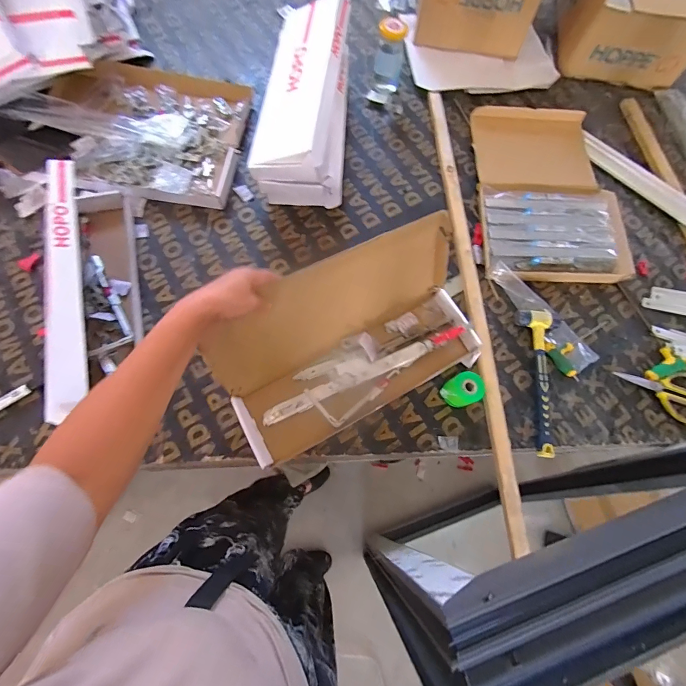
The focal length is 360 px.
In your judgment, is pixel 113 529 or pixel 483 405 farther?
pixel 113 529

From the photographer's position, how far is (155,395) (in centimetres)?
38.0

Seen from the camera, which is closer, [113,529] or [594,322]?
[594,322]

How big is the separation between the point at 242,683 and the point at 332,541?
4.023 ft

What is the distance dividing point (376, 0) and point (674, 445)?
125.1 centimetres

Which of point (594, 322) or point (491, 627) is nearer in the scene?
point (491, 627)

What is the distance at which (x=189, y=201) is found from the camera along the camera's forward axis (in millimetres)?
733

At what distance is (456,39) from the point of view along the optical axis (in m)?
0.859

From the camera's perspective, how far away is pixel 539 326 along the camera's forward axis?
666 millimetres

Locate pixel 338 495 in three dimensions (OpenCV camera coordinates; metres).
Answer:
(-0.018, 0.598, 1.423)

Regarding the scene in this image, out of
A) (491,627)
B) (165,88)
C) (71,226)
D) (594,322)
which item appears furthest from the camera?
(165,88)

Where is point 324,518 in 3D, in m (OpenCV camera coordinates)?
(-0.073, 0.684, 1.418)

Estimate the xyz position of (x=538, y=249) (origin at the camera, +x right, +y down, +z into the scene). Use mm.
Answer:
(381, -182, 709)

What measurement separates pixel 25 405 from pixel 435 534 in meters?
1.221

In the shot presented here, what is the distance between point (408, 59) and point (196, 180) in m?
0.611

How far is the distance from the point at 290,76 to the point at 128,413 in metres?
0.680

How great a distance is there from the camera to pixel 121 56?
2.759ft

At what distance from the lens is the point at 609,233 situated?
2.436 ft

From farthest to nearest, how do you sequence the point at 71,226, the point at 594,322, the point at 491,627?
the point at 594,322
the point at 71,226
the point at 491,627

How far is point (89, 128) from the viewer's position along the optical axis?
2.555 feet

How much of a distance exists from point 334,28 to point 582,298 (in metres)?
0.707

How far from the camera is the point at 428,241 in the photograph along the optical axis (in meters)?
0.586

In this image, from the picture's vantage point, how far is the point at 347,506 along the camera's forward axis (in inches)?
54.84
